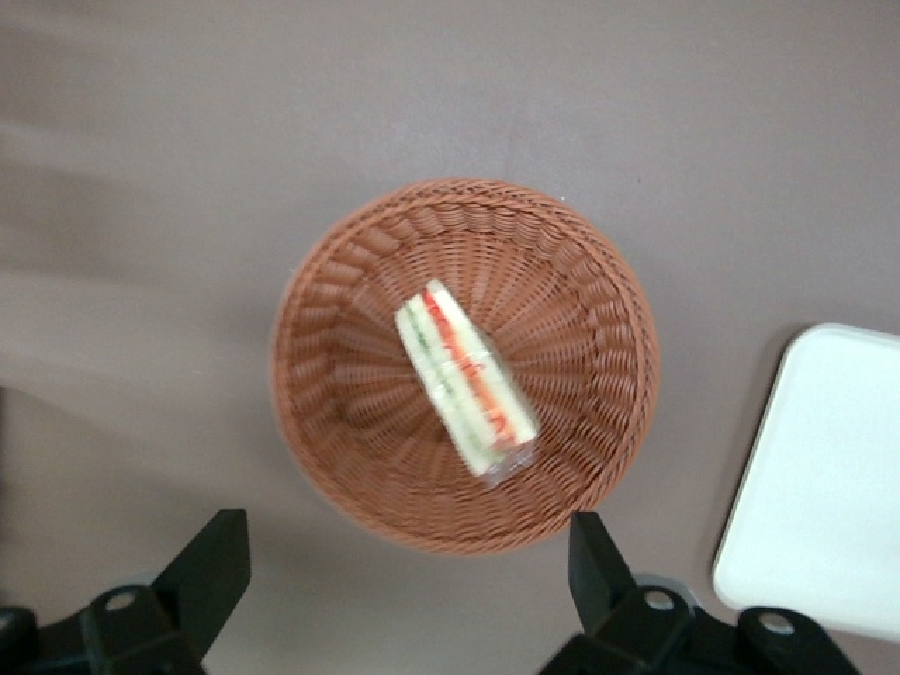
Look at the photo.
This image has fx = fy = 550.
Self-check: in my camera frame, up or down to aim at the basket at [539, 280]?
Up

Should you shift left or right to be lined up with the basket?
Right

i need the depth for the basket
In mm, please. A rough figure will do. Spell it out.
Four hundred thirty-seven millimetres

